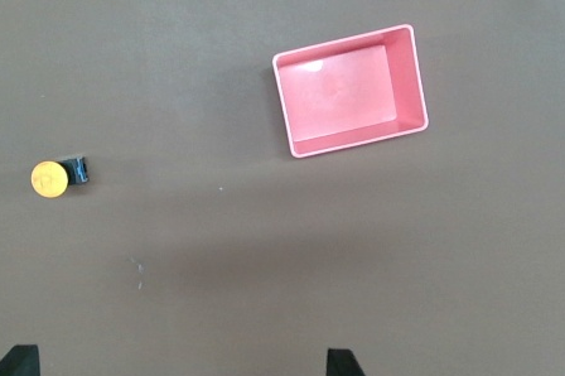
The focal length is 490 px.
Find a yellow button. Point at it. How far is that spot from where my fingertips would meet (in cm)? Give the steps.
Where the fingertips would meet: pixel (188, 361), depth ≈ 16.4 cm
Yellow button: pixel (49, 178), depth ≈ 51.5 cm
Ahead = object depth − fingertip depth = 51.5 − 16.4 = 35.1 cm
Right of the fingertips ≈ -16.9 cm
Down from the fingertips ≈ -6.5 cm
Total distance = √(ahead² + right² + down²) = √(35.1² + (-16.9)² + (-6.5)²) = 39.5 cm
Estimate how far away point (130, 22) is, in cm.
56.4
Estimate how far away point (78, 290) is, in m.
0.617
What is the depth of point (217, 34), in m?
0.563
